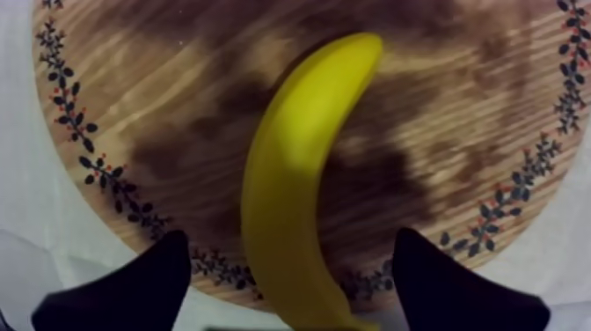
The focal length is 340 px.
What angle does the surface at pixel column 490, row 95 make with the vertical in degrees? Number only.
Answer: 85
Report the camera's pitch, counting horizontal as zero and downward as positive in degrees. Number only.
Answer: 72
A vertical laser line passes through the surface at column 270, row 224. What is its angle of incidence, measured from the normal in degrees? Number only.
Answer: 2
